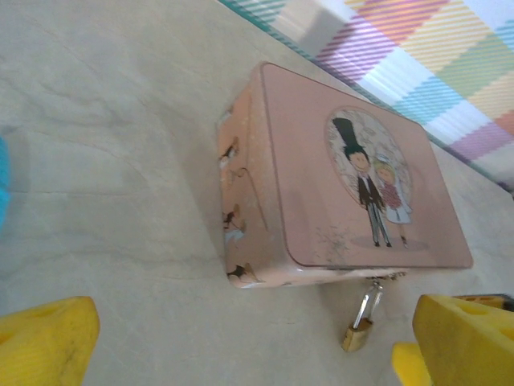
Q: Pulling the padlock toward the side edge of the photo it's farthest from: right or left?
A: left
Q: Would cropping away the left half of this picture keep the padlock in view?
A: yes
